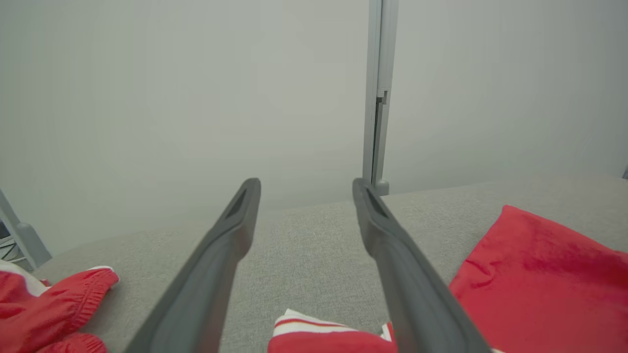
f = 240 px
Operator: Give me the difference in range between the point at column 166, row 52 and the point at column 284, row 288, the first being farther.
A) 11.8cm
B) 25.0cm
Robot: B
Operator: Which of the point at column 56, row 267 or the point at column 581, row 116 is the shorter distance from the camera?
A) the point at column 56, row 267
B) the point at column 581, row 116
Robot: A
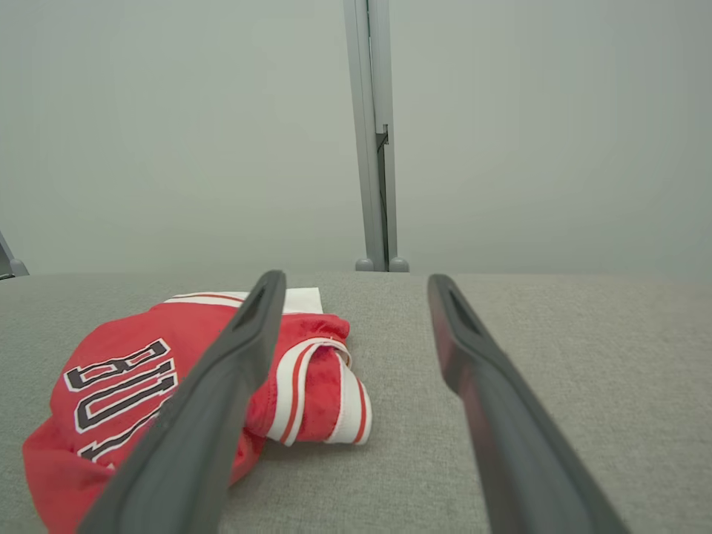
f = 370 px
Operator: Give me the difference in range between the point at column 473, row 279 and the point at column 254, row 331, the first being farther.
A) 64.5cm
B) 124.5cm
C) 240.4cm
D) 33.4cm
Robot: D
Operator: Which of the point at column 481, row 181 or the point at column 331, row 231 is the shorter distance from the camera?
A) the point at column 481, row 181
B) the point at column 331, row 231
Robot: A
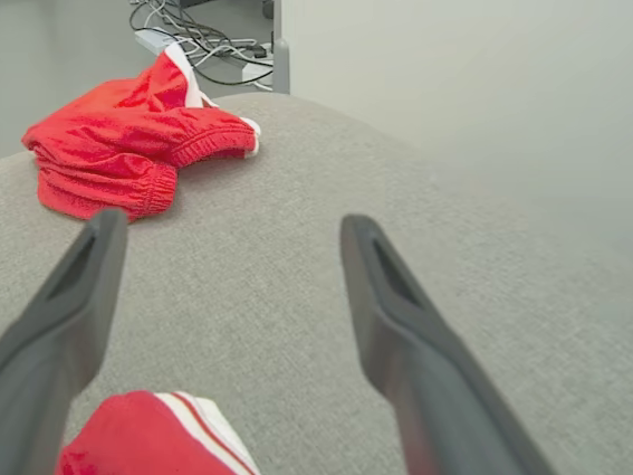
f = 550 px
Operator: Which of the point at column 290, row 272 or the point at column 192, row 462 is the shorter distance from the camera?
A) the point at column 192, row 462
B) the point at column 290, row 272
Robot: A
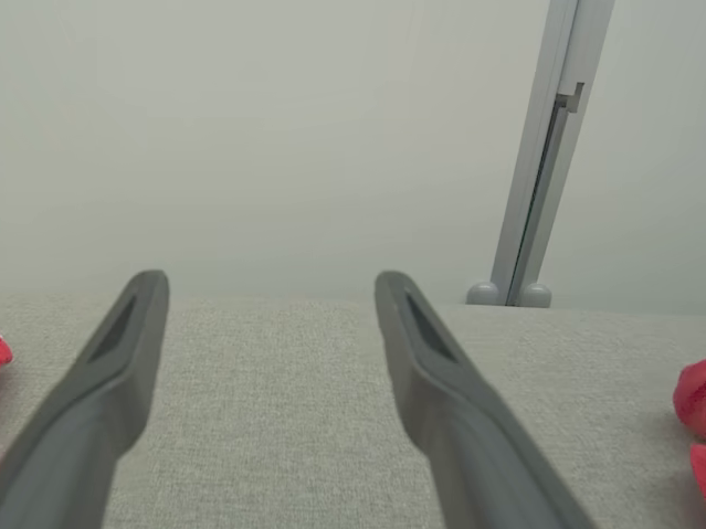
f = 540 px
Operator: Which of the point at column 274, row 525 or the point at column 105, row 101 is the shorter distance from the camera?
A) the point at column 274, row 525
B) the point at column 105, row 101
Robot: A
